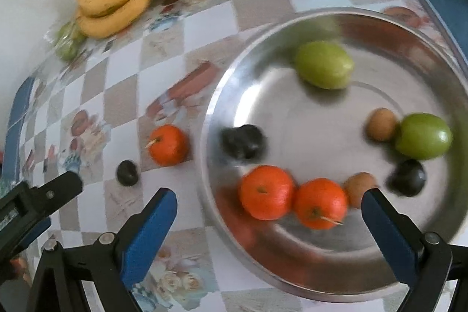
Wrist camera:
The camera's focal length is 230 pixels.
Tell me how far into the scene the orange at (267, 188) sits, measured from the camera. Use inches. About 5.7in.
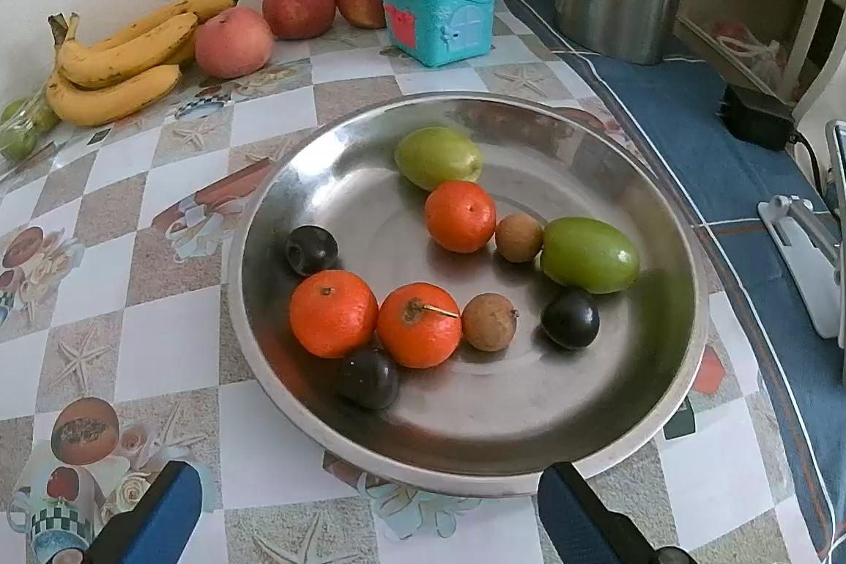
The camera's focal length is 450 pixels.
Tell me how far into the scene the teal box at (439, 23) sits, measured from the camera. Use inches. About 10.8in.
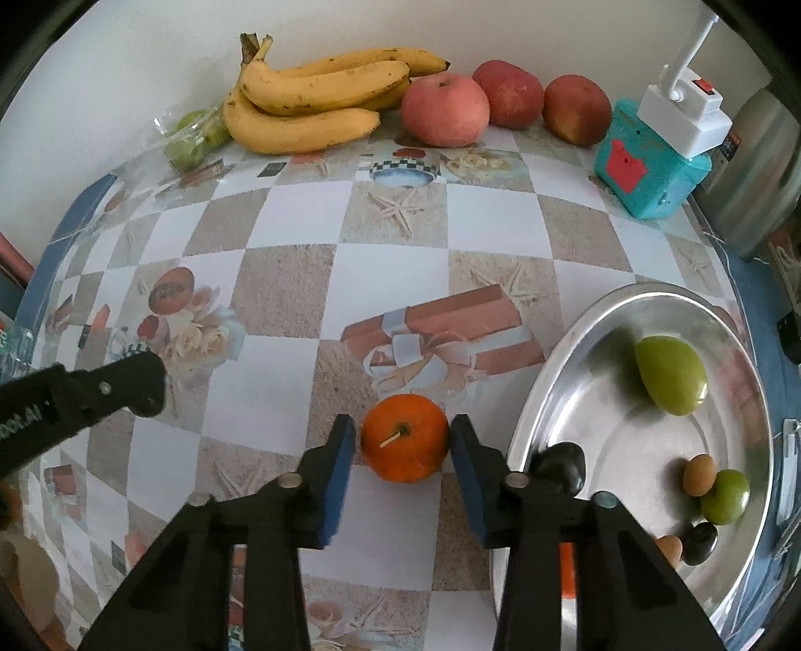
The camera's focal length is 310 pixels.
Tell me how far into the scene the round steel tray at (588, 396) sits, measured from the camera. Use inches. About 5.3in.
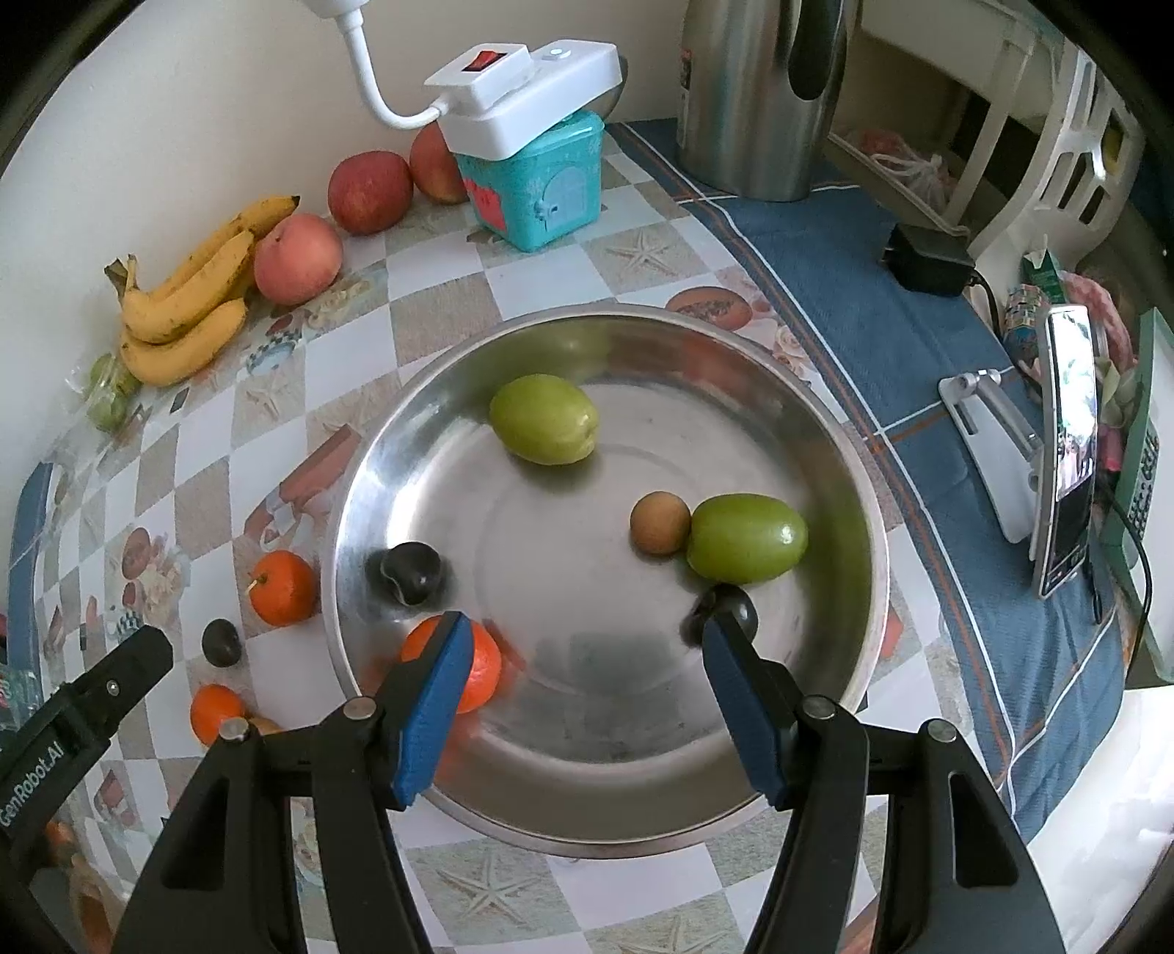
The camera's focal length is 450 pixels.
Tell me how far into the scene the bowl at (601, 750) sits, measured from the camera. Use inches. About 6.5in.
